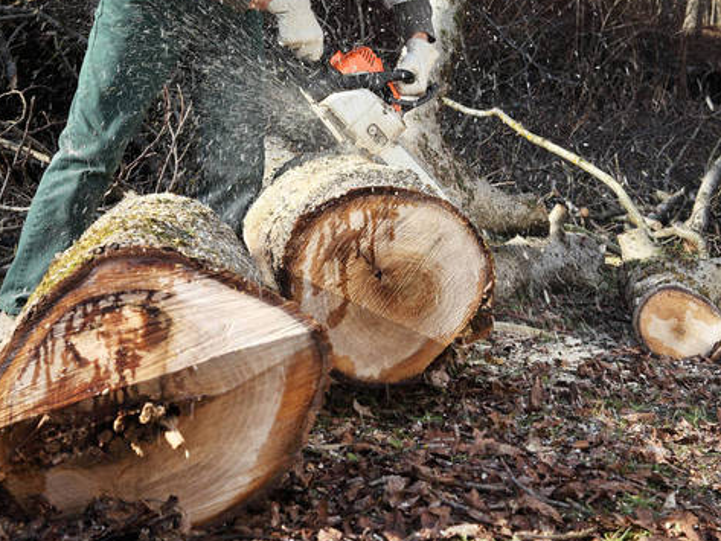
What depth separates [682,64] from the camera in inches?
382

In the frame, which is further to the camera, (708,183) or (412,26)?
(708,183)

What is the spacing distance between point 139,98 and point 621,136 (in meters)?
5.23

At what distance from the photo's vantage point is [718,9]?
42.7 feet

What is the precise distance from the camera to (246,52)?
10.7 feet

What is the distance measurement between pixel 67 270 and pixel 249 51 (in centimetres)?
166

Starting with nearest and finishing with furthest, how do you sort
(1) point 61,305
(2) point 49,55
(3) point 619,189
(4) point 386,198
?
(1) point 61,305, (4) point 386,198, (3) point 619,189, (2) point 49,55

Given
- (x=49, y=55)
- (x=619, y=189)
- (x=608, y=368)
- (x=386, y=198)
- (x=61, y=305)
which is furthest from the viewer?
(x=49, y=55)

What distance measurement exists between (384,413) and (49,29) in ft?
12.6

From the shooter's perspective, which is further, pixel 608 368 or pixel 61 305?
pixel 608 368

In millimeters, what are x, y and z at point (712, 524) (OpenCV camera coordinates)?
(814, 589, 1976)

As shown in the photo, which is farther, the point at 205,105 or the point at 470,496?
the point at 205,105

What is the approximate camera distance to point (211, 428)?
1885 mm

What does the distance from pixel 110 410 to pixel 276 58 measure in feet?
5.85

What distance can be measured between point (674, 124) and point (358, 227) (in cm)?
592

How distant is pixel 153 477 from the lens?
1.88 m

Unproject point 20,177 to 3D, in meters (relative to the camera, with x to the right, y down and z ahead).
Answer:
(-1.98, -0.54, 5.25)

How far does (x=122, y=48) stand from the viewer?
2.97 meters

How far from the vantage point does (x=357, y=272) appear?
2.56 metres

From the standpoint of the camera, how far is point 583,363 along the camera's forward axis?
3.28 m

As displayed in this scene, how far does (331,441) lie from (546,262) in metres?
2.13

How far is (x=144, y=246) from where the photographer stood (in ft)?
6.10

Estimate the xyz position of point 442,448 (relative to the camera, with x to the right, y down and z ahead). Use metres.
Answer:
(0.22, 0.48, 2.35)
